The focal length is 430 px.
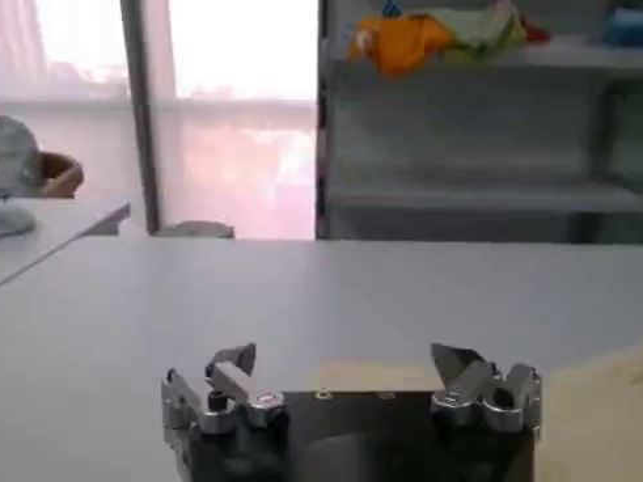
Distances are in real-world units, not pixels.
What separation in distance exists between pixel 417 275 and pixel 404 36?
71.3cm

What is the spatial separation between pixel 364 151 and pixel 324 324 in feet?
3.69

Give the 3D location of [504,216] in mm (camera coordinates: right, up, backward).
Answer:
(635, 84, -1496)

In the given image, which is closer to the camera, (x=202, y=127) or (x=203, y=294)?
(x=203, y=294)

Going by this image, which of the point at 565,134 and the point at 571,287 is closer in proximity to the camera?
the point at 571,287

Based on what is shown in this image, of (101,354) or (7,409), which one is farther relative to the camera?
(101,354)

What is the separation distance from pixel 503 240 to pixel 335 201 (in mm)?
724

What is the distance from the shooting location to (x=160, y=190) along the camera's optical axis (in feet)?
5.68

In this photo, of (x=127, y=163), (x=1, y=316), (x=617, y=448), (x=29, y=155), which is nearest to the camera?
(x=617, y=448)

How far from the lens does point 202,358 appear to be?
1.147 feet

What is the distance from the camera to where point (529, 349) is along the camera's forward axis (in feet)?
1.21

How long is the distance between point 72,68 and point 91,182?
0.43 meters

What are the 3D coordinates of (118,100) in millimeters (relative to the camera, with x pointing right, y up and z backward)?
(-767, 531, -1629)

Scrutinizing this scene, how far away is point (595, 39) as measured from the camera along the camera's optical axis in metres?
1.21

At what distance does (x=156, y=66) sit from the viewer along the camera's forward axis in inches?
62.12

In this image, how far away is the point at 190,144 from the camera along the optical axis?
166.5 cm

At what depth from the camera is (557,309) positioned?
1.421 ft

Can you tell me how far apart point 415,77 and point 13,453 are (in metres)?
1.38

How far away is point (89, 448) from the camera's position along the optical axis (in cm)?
26.1

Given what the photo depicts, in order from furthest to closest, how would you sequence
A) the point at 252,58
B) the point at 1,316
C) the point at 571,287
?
the point at 252,58
the point at 571,287
the point at 1,316

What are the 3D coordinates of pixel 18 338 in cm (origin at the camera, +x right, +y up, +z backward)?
(-26.4, -8.5, -37.2)

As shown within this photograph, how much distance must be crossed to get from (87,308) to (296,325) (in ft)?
0.69

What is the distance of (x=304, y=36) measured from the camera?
1.50 metres
